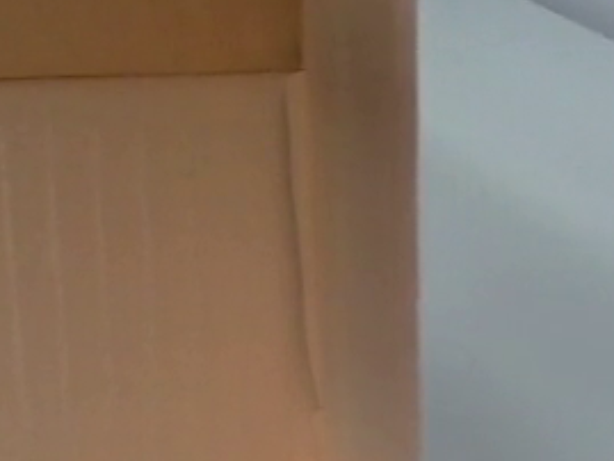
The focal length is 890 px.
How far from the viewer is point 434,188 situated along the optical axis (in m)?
0.541

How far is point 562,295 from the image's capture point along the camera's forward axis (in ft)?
1.494

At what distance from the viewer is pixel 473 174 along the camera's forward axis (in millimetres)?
545

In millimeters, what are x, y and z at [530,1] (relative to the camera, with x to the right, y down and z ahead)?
(174, -176, 705)

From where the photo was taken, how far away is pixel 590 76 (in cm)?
60.8

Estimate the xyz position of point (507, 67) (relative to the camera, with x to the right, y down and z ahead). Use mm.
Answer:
(141, -113, 634)

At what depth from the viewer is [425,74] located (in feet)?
2.105

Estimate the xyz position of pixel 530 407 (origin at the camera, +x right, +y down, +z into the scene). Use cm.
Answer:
(10.4, 8.2, 40.2)

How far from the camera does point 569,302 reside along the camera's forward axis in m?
0.450

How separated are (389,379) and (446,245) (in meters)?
0.446

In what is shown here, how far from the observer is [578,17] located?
2.229 ft

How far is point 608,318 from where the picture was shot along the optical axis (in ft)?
1.436

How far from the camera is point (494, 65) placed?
639 mm
